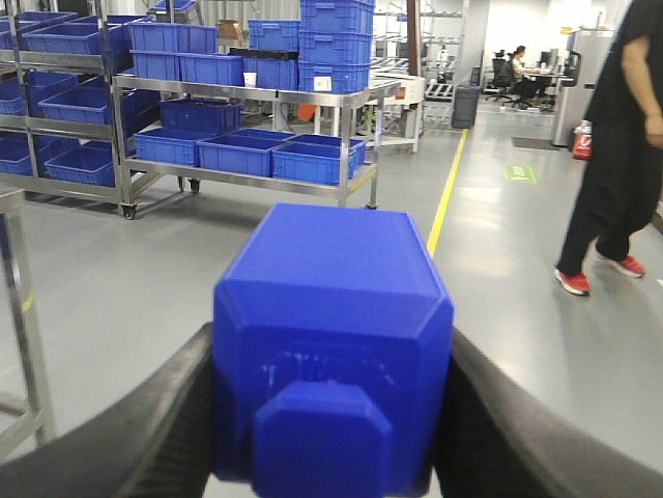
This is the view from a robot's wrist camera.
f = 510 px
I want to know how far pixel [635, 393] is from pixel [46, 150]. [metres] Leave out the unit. 3.49
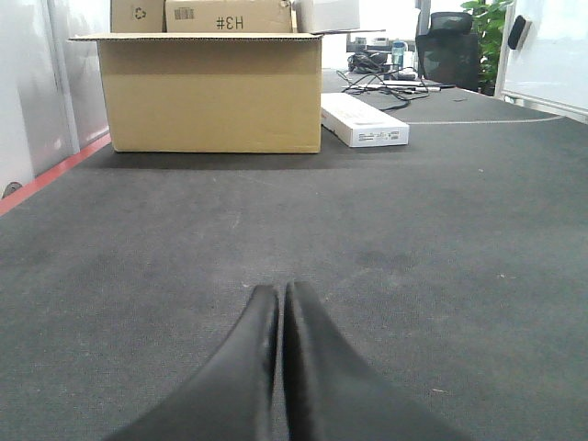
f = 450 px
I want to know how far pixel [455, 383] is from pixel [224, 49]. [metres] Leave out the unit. 0.73
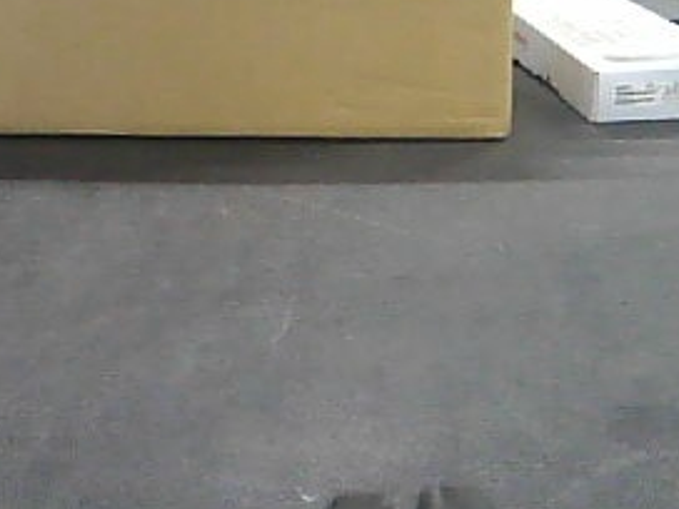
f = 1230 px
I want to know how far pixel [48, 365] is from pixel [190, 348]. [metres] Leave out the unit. 0.07
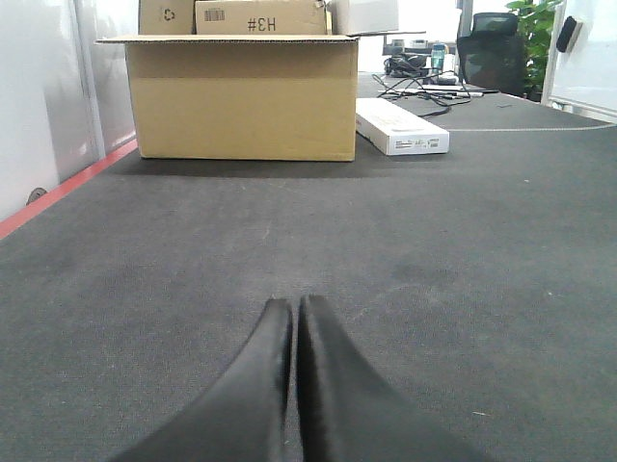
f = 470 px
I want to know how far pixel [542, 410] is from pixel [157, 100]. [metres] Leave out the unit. 0.84
